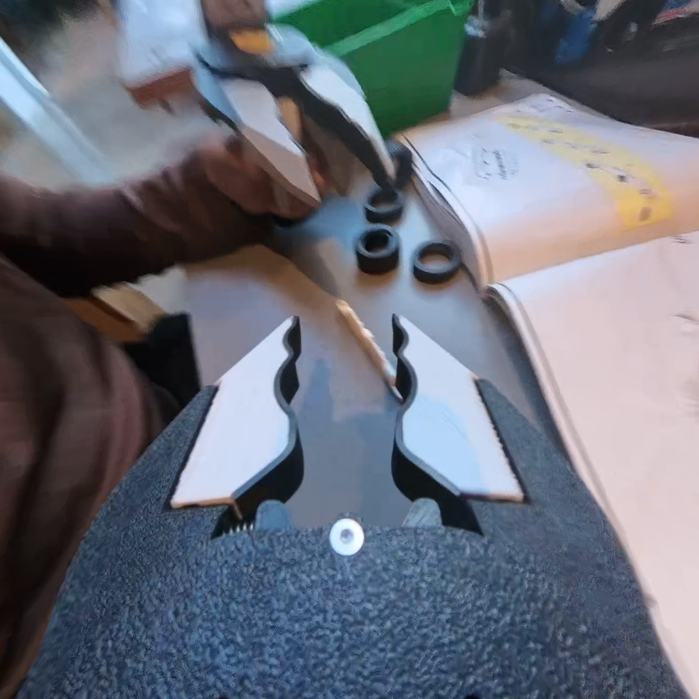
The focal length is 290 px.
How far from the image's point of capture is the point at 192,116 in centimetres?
232.2

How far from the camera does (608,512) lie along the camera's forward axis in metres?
0.16

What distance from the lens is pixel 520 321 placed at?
19.6 centimetres

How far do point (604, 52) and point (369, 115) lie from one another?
328 millimetres

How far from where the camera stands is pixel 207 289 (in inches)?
12.00

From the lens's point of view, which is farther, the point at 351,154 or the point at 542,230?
the point at 542,230

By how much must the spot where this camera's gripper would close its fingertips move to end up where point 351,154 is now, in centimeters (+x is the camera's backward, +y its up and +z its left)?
(-4.2, 11.5, -0.2)

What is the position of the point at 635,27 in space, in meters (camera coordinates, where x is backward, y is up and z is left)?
(-0.274, 0.301, -0.268)

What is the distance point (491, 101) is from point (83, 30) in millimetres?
6498

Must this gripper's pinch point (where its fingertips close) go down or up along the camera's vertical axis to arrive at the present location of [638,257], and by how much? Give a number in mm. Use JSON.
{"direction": "up", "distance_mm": 52}

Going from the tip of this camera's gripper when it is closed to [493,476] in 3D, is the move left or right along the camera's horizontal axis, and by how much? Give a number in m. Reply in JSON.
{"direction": "right", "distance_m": 0.033}

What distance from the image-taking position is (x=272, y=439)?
0.244 feet

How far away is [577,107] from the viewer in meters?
0.34

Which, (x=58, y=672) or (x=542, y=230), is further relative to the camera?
(x=542, y=230)

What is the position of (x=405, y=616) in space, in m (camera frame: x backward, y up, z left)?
(-0.043, -0.039, -0.008)

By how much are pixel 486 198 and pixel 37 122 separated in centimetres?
476.1

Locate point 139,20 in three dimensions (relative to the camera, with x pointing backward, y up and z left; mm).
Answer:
(-587, 657, 419)

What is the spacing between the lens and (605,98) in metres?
0.32

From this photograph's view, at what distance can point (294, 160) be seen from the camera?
15.5cm

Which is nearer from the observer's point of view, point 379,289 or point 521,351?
point 521,351

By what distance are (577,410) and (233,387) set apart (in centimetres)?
20.0

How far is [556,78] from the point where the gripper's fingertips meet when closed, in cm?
45.1

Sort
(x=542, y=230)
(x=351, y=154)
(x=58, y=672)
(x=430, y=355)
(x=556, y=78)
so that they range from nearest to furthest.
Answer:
(x=58, y=672)
(x=430, y=355)
(x=351, y=154)
(x=542, y=230)
(x=556, y=78)

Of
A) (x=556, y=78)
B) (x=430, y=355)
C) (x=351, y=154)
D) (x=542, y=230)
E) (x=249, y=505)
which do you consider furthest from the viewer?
(x=556, y=78)

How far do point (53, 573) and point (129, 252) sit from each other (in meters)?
0.29

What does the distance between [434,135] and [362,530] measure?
417mm

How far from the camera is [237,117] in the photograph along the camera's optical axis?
164 millimetres
